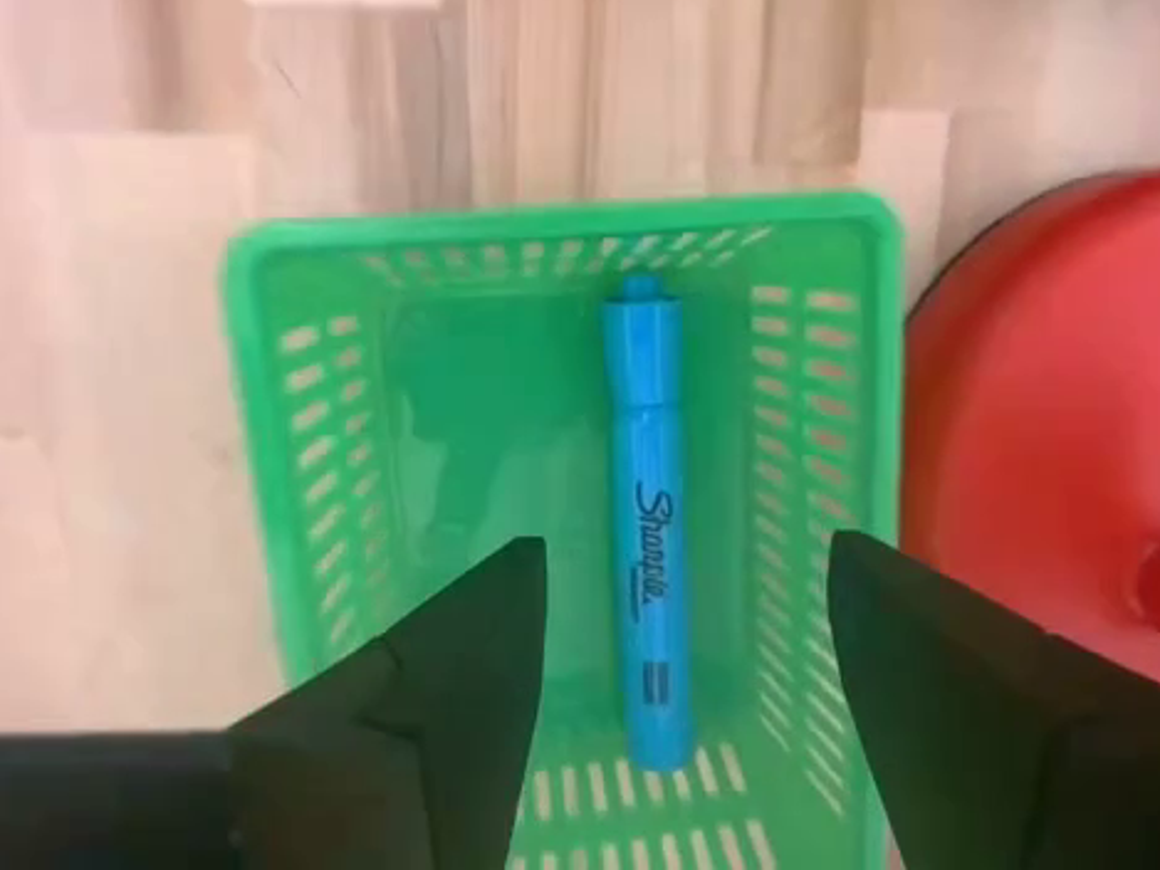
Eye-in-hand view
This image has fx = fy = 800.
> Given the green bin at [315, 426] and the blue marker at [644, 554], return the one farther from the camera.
the blue marker
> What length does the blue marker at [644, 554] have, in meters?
0.120 m
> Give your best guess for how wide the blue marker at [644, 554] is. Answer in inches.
0.6 in
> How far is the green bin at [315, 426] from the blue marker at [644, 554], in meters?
0.079 m
